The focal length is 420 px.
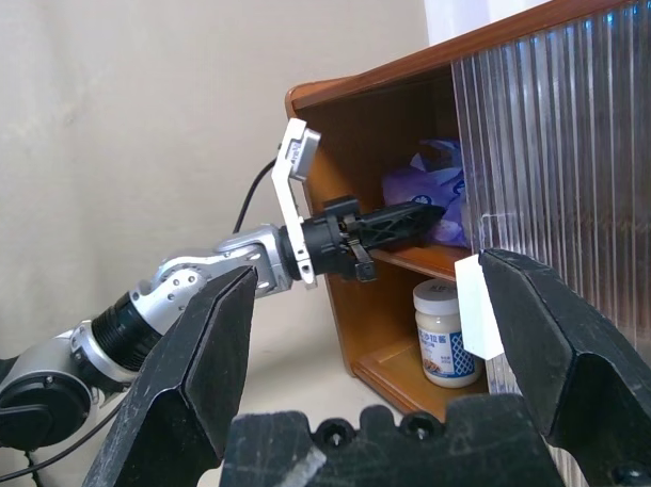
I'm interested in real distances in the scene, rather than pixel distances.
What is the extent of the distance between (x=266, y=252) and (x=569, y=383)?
0.906ft

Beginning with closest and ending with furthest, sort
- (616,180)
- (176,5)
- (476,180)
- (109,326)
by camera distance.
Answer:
(616,180) < (476,180) < (109,326) < (176,5)

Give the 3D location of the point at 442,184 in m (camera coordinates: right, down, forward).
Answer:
(0.100, -0.050, 0.359)

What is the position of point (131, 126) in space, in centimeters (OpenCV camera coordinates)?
(-35.6, -21.6, 75.1)

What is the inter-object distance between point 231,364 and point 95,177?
78.3cm

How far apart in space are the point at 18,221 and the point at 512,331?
851mm

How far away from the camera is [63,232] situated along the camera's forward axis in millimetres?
739

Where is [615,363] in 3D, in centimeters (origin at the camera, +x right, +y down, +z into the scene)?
(4.5, 1.9, 6.5)

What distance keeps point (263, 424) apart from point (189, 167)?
2.619ft

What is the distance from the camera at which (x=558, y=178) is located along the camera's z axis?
20.7cm

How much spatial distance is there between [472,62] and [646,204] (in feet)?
0.370

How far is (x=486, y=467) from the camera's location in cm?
5.5

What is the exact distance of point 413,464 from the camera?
5.7 cm

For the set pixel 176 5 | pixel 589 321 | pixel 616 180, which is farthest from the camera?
pixel 176 5

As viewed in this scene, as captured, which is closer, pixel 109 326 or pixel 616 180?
pixel 616 180

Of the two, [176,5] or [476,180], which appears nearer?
[476,180]

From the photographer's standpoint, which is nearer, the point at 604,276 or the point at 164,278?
the point at 604,276

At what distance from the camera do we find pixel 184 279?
0.310m

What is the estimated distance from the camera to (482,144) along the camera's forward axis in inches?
9.44

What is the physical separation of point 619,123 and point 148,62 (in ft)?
2.540

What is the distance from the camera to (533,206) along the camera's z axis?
223mm

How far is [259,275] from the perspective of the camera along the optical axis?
330 millimetres

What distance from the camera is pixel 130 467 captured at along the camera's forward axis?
60 millimetres
